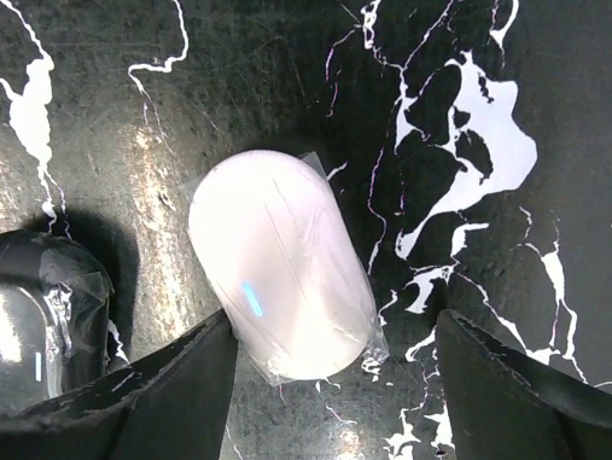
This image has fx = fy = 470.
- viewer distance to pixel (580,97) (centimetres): 12.3
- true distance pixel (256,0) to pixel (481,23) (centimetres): 5.7
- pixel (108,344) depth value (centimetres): 16.0
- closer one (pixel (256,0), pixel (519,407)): pixel (519,407)
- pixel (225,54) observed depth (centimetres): 12.7
